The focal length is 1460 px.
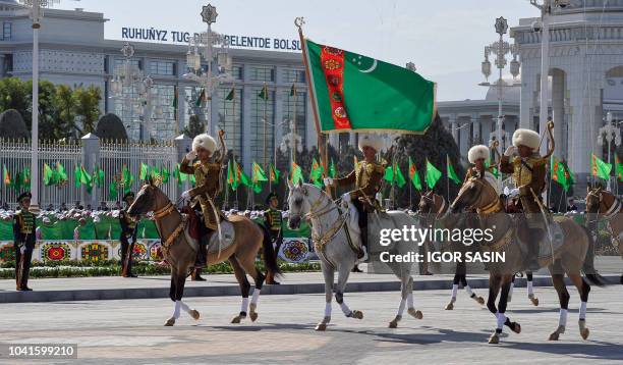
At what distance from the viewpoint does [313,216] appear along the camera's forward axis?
1889cm

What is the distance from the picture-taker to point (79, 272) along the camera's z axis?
31906mm

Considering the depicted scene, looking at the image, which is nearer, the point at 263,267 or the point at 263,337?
the point at 263,337

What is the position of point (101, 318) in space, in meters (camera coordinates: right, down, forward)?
(-3.03, 1.96, 21.02)

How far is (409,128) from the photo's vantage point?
20.2m

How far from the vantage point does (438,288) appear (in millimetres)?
30234

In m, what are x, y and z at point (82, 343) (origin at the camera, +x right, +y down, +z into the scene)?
(-2.61, 1.83, 16.67)

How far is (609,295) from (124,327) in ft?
36.3

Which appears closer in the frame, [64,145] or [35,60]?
[35,60]

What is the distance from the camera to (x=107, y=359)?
1501 centimetres

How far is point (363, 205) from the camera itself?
19.4 meters

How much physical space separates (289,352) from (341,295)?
3106mm

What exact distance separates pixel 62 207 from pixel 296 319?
1567 inches

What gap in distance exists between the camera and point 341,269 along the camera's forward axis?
19.0 metres

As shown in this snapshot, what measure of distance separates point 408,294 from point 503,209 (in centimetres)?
276

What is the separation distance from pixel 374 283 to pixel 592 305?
6.79m

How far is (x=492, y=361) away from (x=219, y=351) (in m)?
3.04

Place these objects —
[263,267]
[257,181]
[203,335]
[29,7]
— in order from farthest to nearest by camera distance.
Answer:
1. [257,181]
2. [29,7]
3. [263,267]
4. [203,335]

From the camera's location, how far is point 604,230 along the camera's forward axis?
4650 cm

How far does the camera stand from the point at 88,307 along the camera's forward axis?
2406 cm

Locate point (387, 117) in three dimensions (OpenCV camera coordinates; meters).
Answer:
(1.06, -0.90, 20.31)

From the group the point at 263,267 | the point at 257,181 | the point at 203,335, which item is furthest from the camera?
the point at 257,181

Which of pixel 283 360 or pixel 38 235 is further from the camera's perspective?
pixel 38 235
